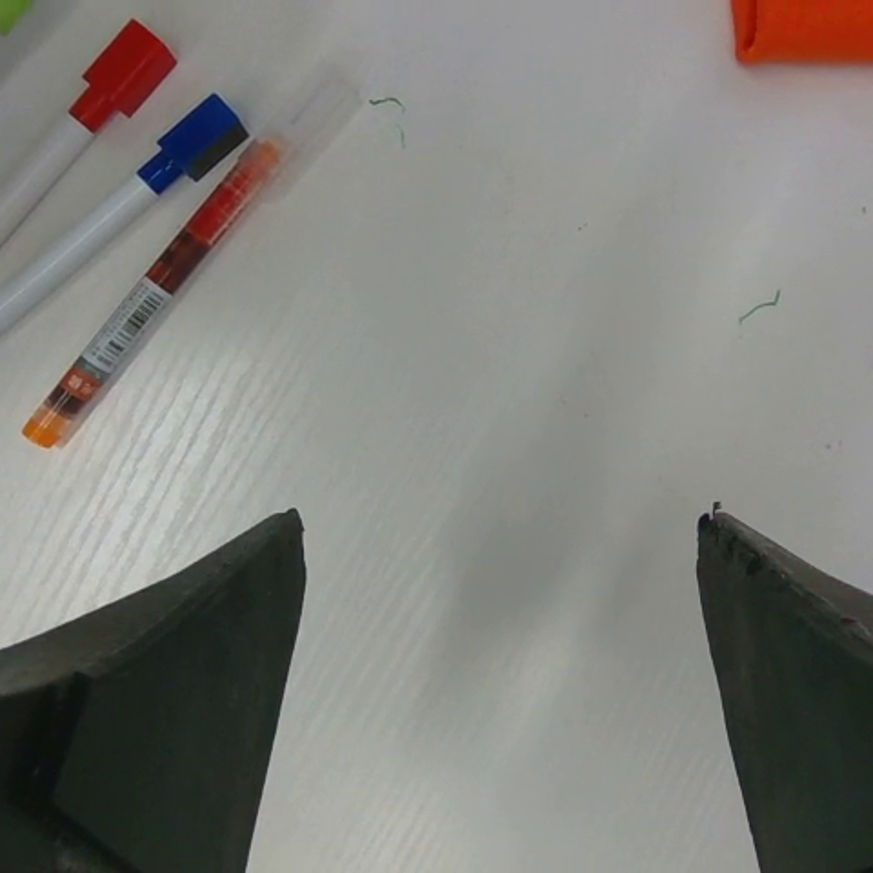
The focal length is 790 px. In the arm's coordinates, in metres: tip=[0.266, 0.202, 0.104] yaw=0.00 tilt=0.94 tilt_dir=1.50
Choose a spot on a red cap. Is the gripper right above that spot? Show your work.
Red cap: at (133, 64)
Where the gripper would land: (474, 509)
Error right in the picture ≈ -0.101 m
Error up in the picture ≈ 0.131 m
Picture right, in the arm's axes = (cos(yaw), sin(yaw)) = (cos(0.00), sin(0.00)) = (1.000, 0.000)
Picture up, in the arm's axes = (-sin(yaw), cos(yaw)) = (0.000, 1.000)
Move = error right × picture right + error up × picture up = -0.101 × (1.000, 0.000) + 0.131 × (0.000, 1.000) = (-0.101, 0.131) m
New position = tip + move = (0.266, 0.202) + (-0.101, 0.131) = (0.165, 0.333) m
Distance to move = √((-0.101)² + 0.131²) = 0.165 m
Lined up (within 0.02 m)? 0.165 ≥ 0.02, so no
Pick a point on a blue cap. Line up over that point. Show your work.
Blue cap: at (208, 131)
Where the gripper would land: (474, 509)
Error right in the picture ≈ -0.079 m
Error up in the picture ≈ 0.110 m
Picture right, in the arm's axes = (cos(yaw), sin(yaw)) = (cos(0.00), sin(0.00)) = (1.000, 0.000)
Picture up, in the arm's axes = (-sin(yaw), cos(yaw)) = (0.000, 1.000)
Move = error right × picture right + error up × picture up = -0.079 × (1.000, 0.000) + 0.110 × (0.000, 1.000) = (-0.079, 0.110) m
New position = tip + move = (0.266, 0.202) + (-0.079, 0.110) = (0.187, 0.312) m
Distance to move = √((-0.079)² + 0.110²) = 0.135 m
Lined up already (within 0.02 m)? 0.135 ≥ 0.02, so no
